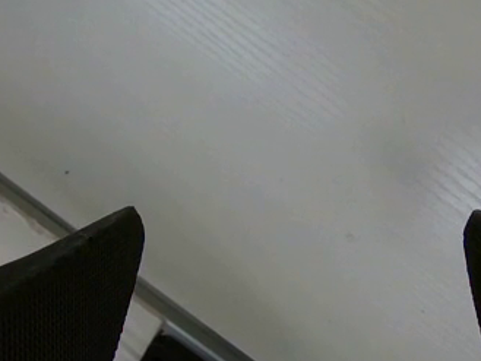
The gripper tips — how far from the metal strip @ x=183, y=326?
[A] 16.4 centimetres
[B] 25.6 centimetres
[B]
